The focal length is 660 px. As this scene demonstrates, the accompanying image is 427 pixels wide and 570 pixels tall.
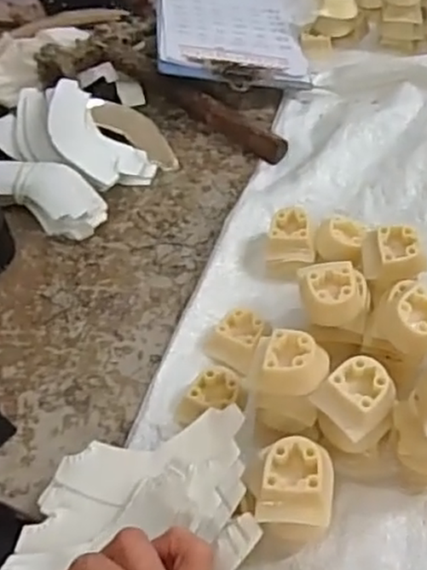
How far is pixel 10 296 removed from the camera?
0.521m

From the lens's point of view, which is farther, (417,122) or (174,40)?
(174,40)

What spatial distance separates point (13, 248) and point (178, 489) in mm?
266

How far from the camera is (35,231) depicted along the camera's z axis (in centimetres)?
56.0

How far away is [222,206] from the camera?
563 millimetres

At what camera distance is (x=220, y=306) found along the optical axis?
19.40 inches

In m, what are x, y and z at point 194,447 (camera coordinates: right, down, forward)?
(-0.009, 0.091, 0.387)

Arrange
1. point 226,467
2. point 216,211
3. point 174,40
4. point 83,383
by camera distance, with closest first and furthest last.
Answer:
point 226,467 < point 83,383 < point 216,211 < point 174,40

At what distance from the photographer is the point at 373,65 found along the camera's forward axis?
2.007 feet

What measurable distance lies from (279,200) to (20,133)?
247 mm

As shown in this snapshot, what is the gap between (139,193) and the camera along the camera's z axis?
584 mm

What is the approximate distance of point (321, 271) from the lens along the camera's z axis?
0.433m

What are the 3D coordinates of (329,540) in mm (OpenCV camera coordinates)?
(68, 146, 385)

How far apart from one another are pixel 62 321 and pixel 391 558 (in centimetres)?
27.6

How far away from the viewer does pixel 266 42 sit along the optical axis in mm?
680

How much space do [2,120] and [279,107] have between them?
0.255 metres

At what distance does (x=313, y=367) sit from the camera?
38.6 centimetres

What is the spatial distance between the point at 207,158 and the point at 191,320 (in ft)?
0.615

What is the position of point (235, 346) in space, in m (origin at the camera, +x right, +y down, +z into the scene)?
(0.016, 0.041, 0.455)

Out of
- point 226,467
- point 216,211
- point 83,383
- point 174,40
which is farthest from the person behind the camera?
point 174,40

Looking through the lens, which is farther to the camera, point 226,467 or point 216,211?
point 216,211

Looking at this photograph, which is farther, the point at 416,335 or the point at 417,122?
the point at 417,122

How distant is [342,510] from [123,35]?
50.5 cm
